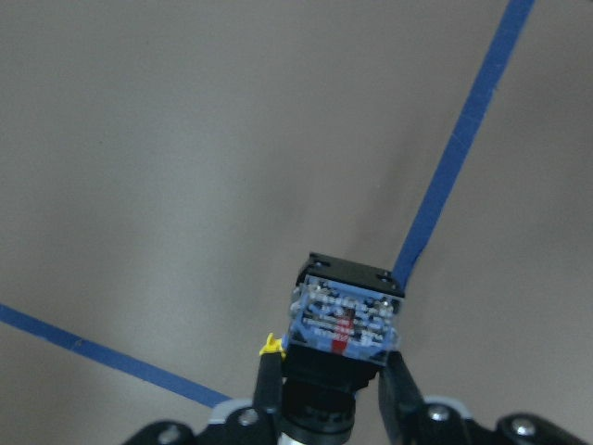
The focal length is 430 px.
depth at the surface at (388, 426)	5.5 in.
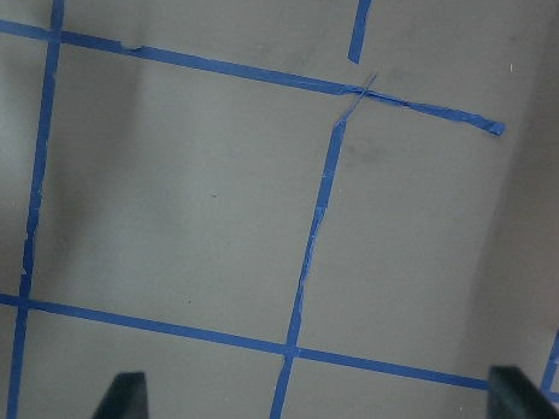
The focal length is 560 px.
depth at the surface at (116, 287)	19.6 in.
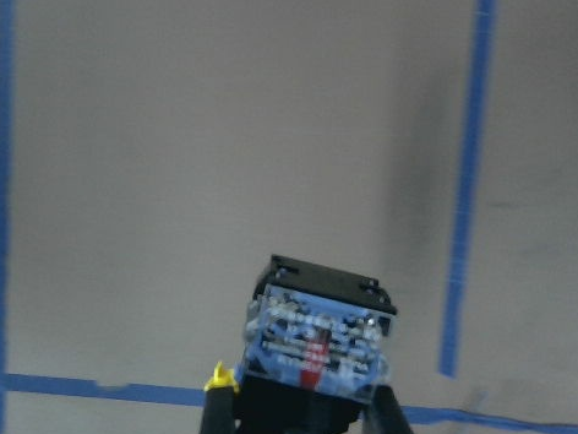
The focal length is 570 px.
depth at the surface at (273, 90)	11.4 in.
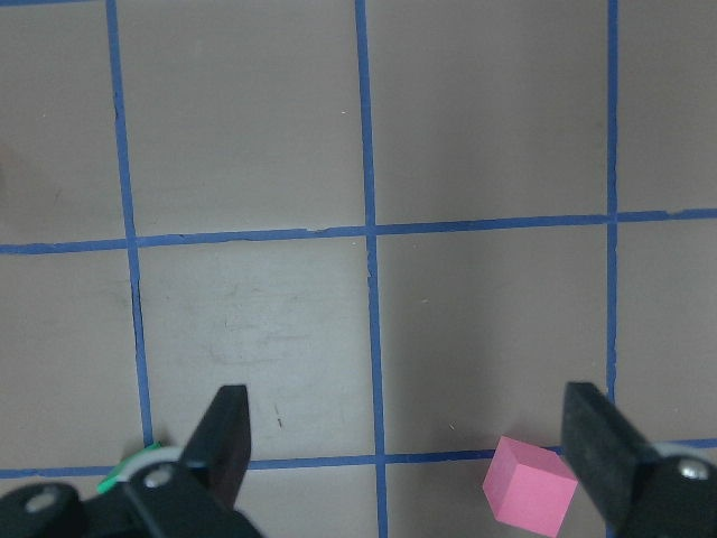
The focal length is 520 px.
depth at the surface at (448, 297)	20.6 in.
